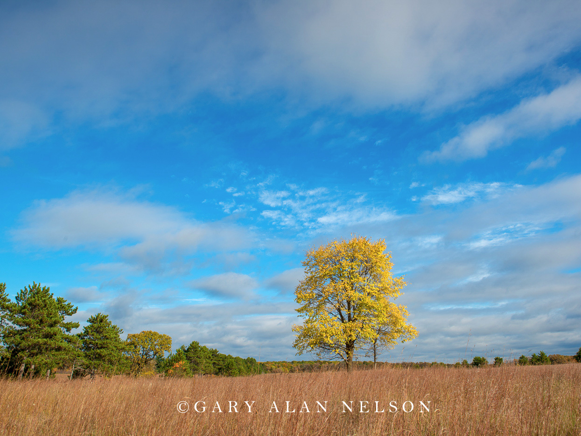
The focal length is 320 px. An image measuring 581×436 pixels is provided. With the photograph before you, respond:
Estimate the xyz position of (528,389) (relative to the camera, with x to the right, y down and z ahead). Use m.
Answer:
(5.49, 3.96, 7.06)

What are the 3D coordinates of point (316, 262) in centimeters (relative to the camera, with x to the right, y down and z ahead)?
(205, 346, 2404)

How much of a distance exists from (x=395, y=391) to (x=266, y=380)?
13.1 feet

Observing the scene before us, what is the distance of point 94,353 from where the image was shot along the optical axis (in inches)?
1755

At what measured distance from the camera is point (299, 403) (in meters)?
5.60

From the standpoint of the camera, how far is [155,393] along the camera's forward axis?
29.1 feet

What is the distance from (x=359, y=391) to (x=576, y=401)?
3.92 metres

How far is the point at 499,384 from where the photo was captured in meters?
7.42

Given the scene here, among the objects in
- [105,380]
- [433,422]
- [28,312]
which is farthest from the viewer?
[28,312]

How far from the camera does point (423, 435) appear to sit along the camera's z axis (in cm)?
442

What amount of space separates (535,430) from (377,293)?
18.0 metres

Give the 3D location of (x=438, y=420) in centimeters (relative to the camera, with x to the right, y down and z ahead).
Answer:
(232, 319, 487)

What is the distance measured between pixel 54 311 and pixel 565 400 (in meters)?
44.9

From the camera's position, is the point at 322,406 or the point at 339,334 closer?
the point at 322,406

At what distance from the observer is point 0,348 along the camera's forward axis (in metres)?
33.7

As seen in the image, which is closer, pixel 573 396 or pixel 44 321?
pixel 573 396

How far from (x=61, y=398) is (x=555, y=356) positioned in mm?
36527

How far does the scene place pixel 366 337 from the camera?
839 inches

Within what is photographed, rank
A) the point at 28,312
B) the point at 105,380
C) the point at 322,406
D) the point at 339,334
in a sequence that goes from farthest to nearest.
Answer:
the point at 28,312 > the point at 339,334 > the point at 105,380 > the point at 322,406

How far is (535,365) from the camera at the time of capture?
1499cm

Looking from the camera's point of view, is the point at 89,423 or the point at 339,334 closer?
the point at 89,423

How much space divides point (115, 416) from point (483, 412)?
6628 mm

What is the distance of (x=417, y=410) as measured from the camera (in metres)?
5.48
